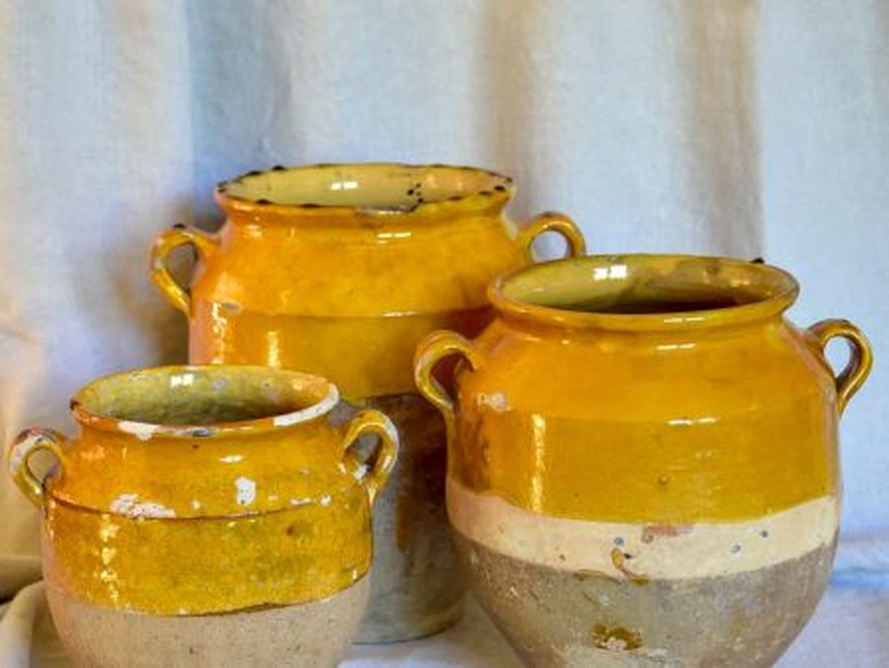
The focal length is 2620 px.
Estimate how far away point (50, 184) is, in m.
1.89
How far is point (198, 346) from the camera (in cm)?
180.7
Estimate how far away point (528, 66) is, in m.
1.92
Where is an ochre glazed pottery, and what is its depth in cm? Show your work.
Location: (362, 323)
Opposite edges: (323, 168), (437, 627)
Apparent size = sqrt((437 - 323)**2 + (627 - 168)**2) = 473 px
Physical size ~ 31.8 cm
Distance = focal length * physical size / apparent size = 2620 * 31.8 / 473 = 176.1 cm
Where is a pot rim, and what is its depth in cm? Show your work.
Location: (650, 317)
Opposite edges: (488, 297), (797, 293)
Apparent size = sqrt((797 - 488)**2 + (297 - 293)**2) = 309 px
Physical size ~ 19.1 cm
Distance = focal length * physical size / apparent size = 2620 * 19.1 / 309 = 161.9 cm
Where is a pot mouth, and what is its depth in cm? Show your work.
Location: (643, 291)
Opposite edges: (488, 295), (797, 291)
Apparent size = sqrt((797 - 488)**2 + (295 - 291)**2) = 309 px
Physical size ~ 20.4 cm
Distance = focal length * physical size / apparent size = 2620 * 20.4 / 309 = 173.0 cm
